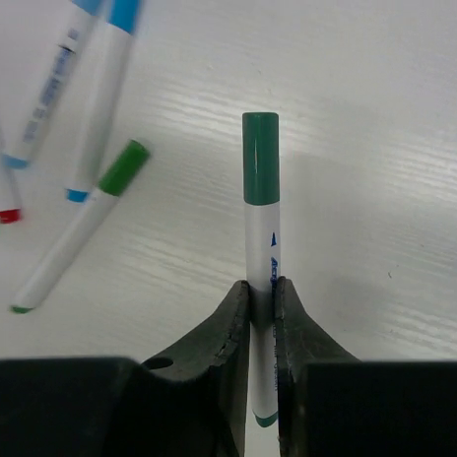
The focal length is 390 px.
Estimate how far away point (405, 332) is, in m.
0.202
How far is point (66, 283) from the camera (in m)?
0.222
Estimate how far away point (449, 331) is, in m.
0.199
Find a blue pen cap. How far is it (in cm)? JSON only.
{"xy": [124, 19], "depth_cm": 19.5}
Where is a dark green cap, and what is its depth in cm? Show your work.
Location: (260, 125)
Edge pixels: (260, 112), (261, 205)
Span in pixels = sqrt((261 - 260)^2 + (205 - 112)^2) = 93 px
True span: about 3.0 cm
Depth = focal length * true span / span in pixels = 390 * 3.0 / 93 = 12.6 cm
